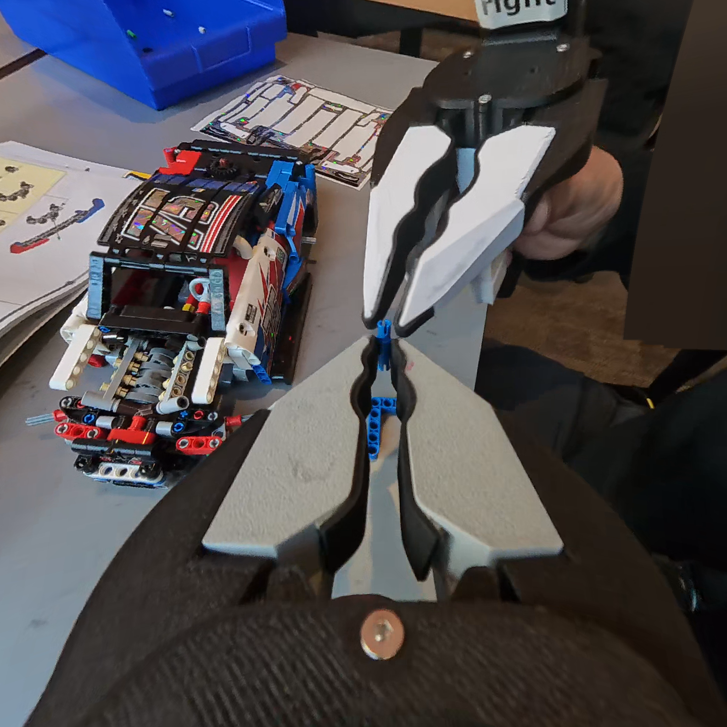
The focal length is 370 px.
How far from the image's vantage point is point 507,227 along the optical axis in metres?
0.135

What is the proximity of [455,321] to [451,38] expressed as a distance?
49.7 cm

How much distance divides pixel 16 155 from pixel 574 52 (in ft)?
1.540

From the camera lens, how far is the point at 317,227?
339 millimetres

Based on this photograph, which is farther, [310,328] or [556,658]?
[310,328]

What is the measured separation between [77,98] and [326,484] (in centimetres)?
57.4

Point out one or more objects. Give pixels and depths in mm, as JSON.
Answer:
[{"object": "blue L-shaped beam", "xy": [377, 426], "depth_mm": 230}, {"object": "short blue plastic connector pin", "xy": [383, 345], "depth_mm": 136}, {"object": "grey tabletop", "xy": [41, 531], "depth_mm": 202}]

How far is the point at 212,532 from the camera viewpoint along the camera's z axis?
6.7cm

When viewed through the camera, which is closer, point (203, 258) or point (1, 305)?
point (203, 258)

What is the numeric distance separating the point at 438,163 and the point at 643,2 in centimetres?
119.5

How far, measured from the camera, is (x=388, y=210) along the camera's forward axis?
0.152 metres

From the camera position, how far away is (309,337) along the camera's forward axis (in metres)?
0.274

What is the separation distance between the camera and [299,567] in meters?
0.066

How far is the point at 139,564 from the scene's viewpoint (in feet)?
0.206

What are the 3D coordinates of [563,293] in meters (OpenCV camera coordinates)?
(0.684, -0.235, 1.225)

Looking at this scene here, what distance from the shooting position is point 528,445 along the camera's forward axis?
82 millimetres

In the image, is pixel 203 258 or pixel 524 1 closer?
pixel 524 1

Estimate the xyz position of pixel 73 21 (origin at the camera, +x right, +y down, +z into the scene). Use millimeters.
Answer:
(-288, -341, 403)
